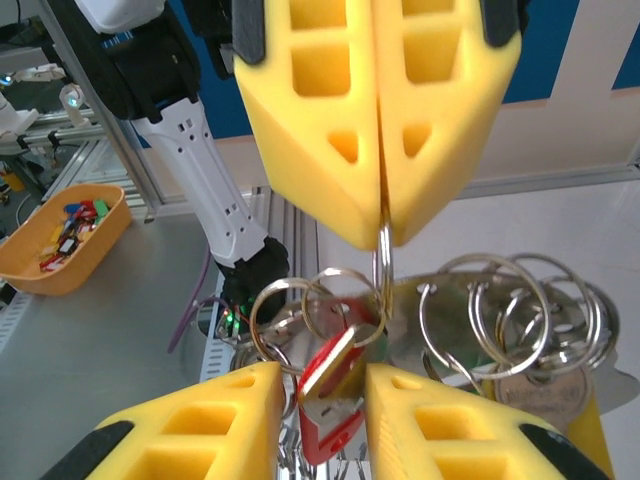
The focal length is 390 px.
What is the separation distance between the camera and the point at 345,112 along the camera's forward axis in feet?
0.220

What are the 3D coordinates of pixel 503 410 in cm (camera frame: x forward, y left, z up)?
(6.9, -3.3, -3.0)

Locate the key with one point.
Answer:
(330, 431)

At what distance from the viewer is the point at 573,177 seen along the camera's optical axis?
2.621ft

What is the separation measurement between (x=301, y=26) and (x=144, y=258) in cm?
72.2

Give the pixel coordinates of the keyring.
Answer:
[476,311]

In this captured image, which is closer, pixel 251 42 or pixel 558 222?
pixel 251 42

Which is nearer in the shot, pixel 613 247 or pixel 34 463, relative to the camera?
pixel 34 463

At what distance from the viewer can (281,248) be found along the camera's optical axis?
1.698ft

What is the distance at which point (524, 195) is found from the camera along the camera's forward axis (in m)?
0.725

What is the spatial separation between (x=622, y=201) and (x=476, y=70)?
31.60 inches

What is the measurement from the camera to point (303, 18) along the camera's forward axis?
0.074 metres

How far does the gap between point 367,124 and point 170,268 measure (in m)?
0.687

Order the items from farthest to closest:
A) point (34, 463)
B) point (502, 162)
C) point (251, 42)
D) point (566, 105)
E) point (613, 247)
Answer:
point (502, 162)
point (566, 105)
point (613, 247)
point (34, 463)
point (251, 42)

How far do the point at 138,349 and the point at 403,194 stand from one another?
617mm

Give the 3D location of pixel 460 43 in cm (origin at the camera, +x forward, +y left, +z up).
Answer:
(7.0, -2.5, 3.5)

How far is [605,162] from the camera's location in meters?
0.824

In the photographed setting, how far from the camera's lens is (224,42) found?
131 mm

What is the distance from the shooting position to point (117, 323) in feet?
2.042
